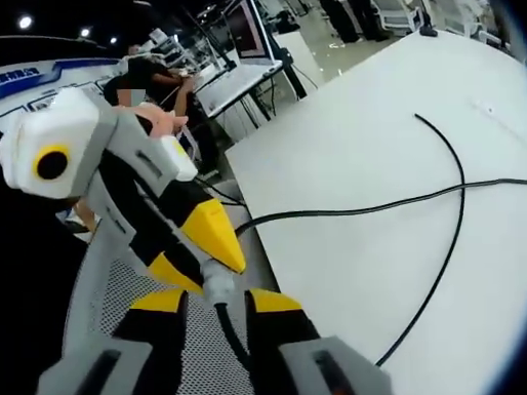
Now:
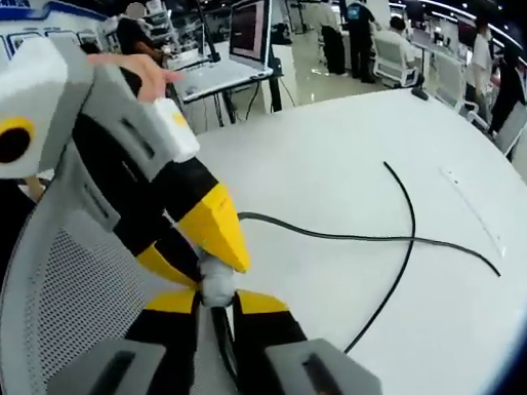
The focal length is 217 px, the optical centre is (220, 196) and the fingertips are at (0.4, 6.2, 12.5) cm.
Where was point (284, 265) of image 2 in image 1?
[335, 251]
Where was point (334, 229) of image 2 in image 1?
[380, 200]
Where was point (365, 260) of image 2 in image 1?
[419, 222]
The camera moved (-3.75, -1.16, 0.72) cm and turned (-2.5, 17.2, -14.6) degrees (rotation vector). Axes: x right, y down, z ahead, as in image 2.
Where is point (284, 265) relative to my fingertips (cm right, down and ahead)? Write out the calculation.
Match in image 1: (335, 251)
Lens distortion: too large to triangulate
Depth ≈ 29.5 cm
Right of the camera ≈ 9.4 cm
Down from the camera ≈ 10.0 cm
From the fingertips = (right, down, depth) - fingertips = (9.4, 10.0, 29.5) - (0.4, 6.2, 12.5) = (9.0, 3.8, 17.0) cm
Would the fingertips close on that exact spot? no
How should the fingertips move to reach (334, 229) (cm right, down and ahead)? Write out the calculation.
Match in image 1: (380, 200)
Lens distortion: too large to triangulate
Depth ≈ 31.3 cm
Right of the camera ≈ 18.5 cm
Down from the camera ≈ 5.3 cm
From the fingertips = (right, down, depth) - fingertips = (18.5, 5.3, 31.3) - (0.4, 6.2, 12.5) = (18.1, -0.9, 18.8) cm
Would the fingertips close on that exact spot? no
